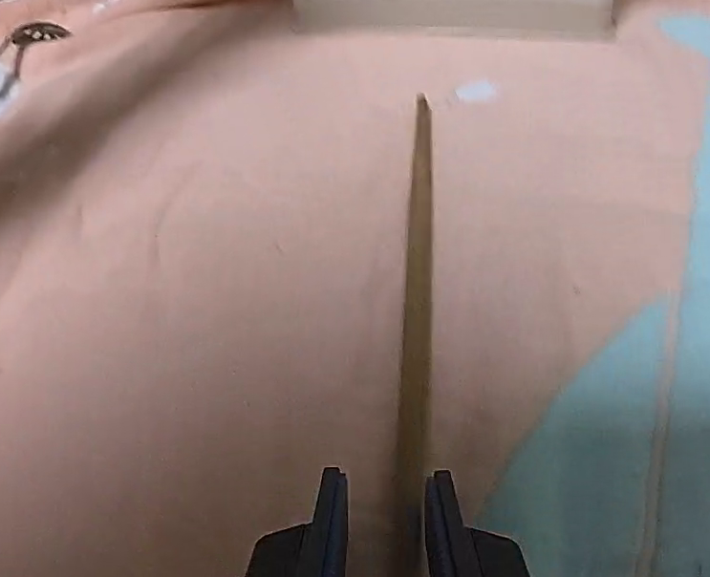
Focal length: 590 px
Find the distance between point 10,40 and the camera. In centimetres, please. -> 37.5 cm.
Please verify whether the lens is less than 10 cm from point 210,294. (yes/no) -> No.
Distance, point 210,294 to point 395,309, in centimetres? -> 6.2 cm.
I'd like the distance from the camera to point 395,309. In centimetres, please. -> 17.3 cm.
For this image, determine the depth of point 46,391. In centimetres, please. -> 17.2 cm.
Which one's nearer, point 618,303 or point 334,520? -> Point 334,520.
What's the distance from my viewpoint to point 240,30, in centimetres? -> 35.8 cm.
